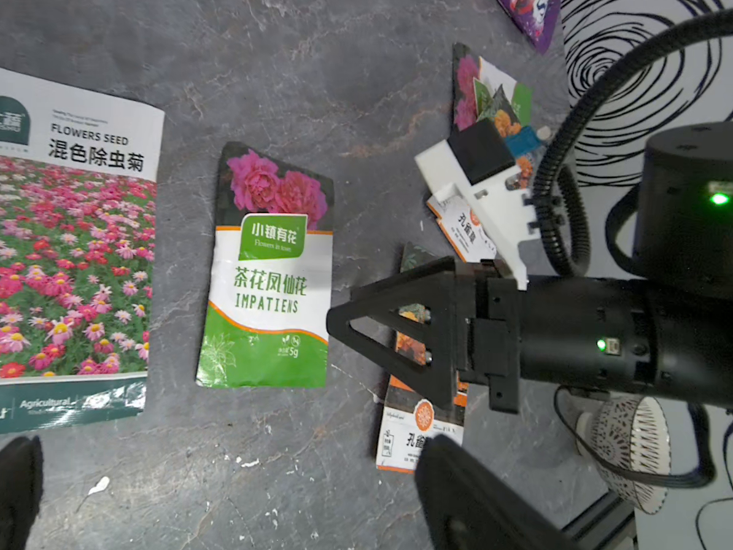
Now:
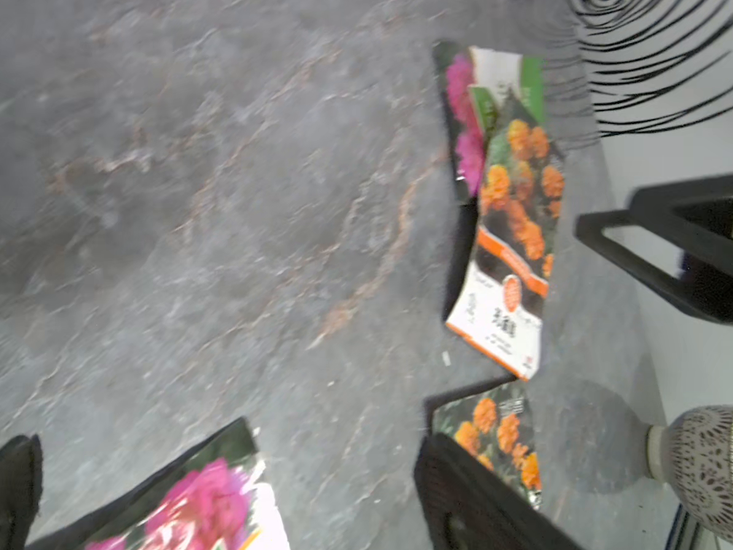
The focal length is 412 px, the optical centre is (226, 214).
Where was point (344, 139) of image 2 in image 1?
[385, 61]
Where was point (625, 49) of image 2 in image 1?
[607, 120]
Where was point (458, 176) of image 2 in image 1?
[454, 121]
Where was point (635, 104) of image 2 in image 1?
[609, 163]
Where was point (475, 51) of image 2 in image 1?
[481, 59]
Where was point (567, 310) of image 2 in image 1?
hidden
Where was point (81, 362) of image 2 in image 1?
[236, 79]
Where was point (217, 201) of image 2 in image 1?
[311, 50]
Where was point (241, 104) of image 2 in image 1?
[334, 12]
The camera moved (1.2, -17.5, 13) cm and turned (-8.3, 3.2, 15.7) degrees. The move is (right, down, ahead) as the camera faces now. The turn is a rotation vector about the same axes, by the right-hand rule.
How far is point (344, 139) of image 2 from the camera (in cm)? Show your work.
In image 1: (385, 61)
Lens distortion: small, but non-square pixels can throw off triangulation
Depth ~ 22.6 cm
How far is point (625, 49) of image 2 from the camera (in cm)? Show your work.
In image 1: (607, 120)
Lens distortion: small, but non-square pixels can throw off triangulation
Depth ~ 43.5 cm
